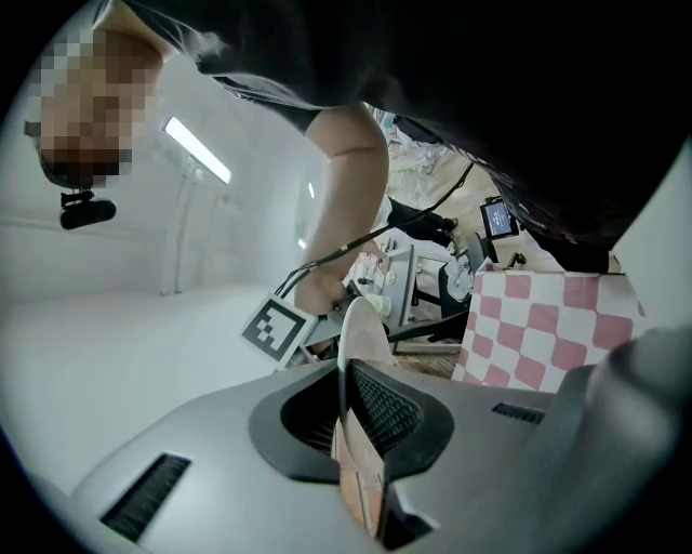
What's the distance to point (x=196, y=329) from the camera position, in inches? Maybe 27.2 inches.
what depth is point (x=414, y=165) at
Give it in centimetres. Close to 242.2 centimetres.
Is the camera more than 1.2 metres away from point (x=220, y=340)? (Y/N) N
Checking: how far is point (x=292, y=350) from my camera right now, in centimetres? Around 15.0 centimetres.
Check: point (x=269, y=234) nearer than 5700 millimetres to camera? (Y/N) Y
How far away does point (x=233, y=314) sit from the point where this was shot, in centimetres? About 105.5 centimetres from the camera.
